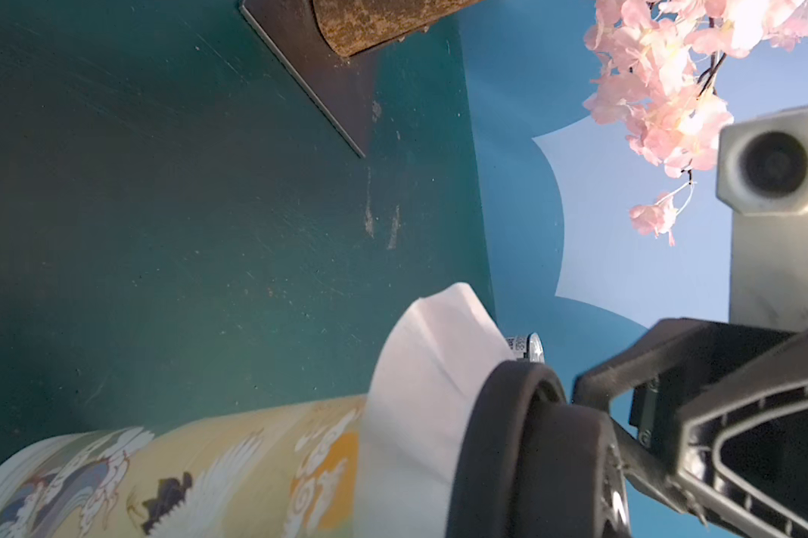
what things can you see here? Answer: pink flowers, a patterned container, white paper, a rusty brown cylinder on a dark plate, a dark green surface, and a black gripper
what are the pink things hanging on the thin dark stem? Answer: flowers
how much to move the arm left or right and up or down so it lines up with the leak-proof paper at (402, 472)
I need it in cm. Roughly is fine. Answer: Left 0 cm / up 2 cm.
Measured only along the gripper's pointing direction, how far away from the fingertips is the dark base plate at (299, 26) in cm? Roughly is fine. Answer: 29 cm.
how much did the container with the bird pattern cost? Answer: i can't tell its price from the photo.
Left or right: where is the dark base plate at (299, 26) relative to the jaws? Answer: Left.
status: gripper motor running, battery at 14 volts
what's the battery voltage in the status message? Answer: 14 volts
